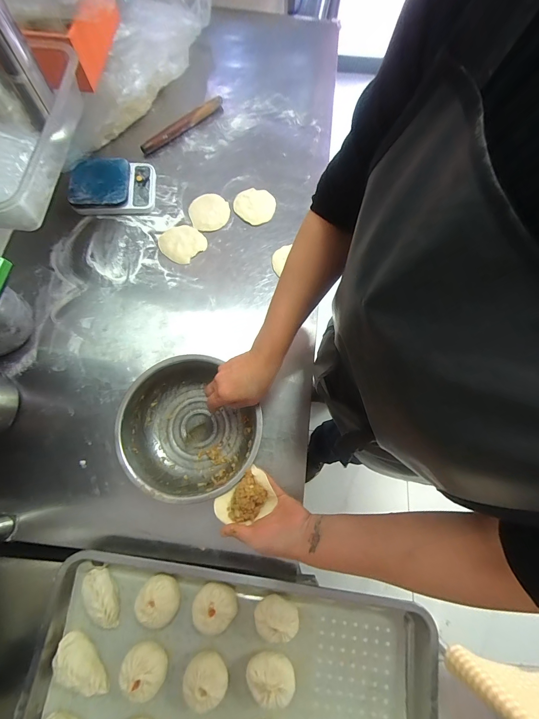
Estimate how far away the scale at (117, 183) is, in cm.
70.8
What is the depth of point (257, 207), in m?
0.72
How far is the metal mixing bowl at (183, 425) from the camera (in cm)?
54.5
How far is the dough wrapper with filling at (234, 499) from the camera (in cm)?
47.0
